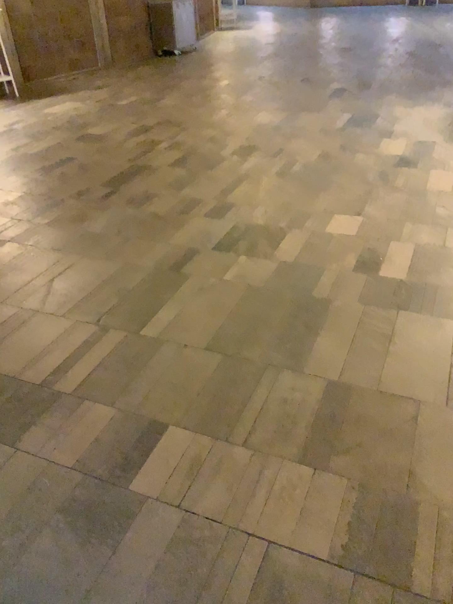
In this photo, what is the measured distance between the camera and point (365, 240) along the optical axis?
311 cm

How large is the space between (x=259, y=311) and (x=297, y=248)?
0.72 metres

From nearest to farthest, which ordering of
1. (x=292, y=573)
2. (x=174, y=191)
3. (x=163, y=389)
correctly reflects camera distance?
1. (x=292, y=573)
2. (x=163, y=389)
3. (x=174, y=191)

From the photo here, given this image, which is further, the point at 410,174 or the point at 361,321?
the point at 410,174

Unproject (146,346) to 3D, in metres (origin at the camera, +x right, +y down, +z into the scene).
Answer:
(-0.37, 0.24, 2.34)

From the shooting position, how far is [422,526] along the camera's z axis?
1515mm

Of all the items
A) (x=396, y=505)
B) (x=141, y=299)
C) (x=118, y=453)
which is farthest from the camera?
(x=141, y=299)

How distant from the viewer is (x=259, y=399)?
2025mm

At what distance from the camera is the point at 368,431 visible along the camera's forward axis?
184 centimetres

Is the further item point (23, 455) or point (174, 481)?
point (23, 455)

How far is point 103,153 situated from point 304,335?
3391mm

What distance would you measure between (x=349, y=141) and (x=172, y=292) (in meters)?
2.84

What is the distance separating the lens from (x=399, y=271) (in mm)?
2773

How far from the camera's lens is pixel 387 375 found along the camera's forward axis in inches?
82.3

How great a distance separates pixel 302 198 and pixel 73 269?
174 centimetres

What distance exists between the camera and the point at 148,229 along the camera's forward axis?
11.3ft

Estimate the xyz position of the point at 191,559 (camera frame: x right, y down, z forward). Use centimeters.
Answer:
(-10, 77, 147)

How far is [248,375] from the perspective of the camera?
214 centimetres

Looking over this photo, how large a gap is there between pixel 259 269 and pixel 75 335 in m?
1.08

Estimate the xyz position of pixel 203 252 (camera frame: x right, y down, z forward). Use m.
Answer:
(-0.14, -0.27, 3.10)

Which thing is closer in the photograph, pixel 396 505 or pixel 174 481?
pixel 396 505

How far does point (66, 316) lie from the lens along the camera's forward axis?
2600 mm

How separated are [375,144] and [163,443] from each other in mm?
3727
